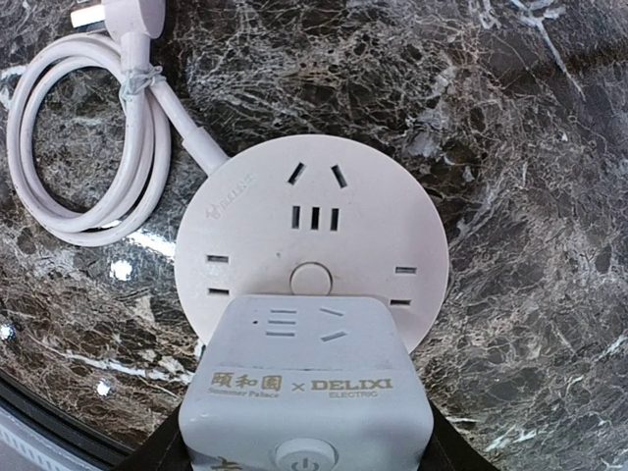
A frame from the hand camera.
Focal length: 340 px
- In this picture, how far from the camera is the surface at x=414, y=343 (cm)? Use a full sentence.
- The surface at x=414, y=343 lies at roughly 12.2 centimetres from the camera.
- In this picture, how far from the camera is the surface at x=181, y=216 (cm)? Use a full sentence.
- The surface at x=181, y=216 lies at roughly 14.1 centimetres from the camera.
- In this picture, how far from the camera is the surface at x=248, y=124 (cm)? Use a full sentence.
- The surface at x=248, y=124 lies at roughly 13.0 centimetres from the camera.
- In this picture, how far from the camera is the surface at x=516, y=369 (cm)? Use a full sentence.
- The surface at x=516, y=369 lies at roughly 16.0 centimetres from the camera.
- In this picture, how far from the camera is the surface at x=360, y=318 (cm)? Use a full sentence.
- The surface at x=360, y=318 lies at roughly 9.6 centimetres from the camera.
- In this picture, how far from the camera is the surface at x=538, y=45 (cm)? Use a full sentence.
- The surface at x=538, y=45 lies at roughly 11.4 centimetres from the camera.
